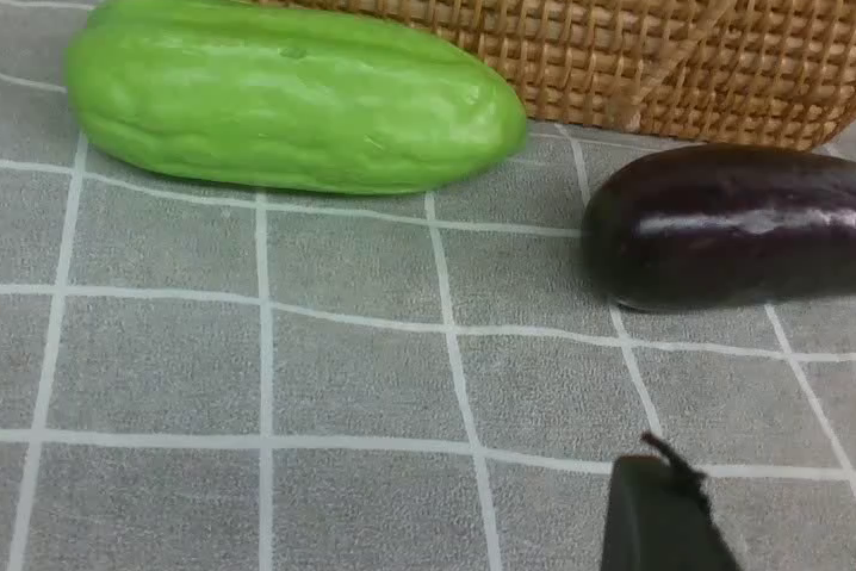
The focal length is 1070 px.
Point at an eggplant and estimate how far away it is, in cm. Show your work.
Location: (794, 225)
Edges: (814, 154), (821, 297)
Span in pixels = sqrt((821 - 814)^2 + (297 - 154)^2) = 143 px
Real span: about 3.9 cm
Depth = focal length * real span / span in pixels = 1070 * 3.9 / 143 = 29.2 cm
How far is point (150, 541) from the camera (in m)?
0.218
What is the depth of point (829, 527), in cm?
26.0
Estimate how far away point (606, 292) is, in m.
0.277
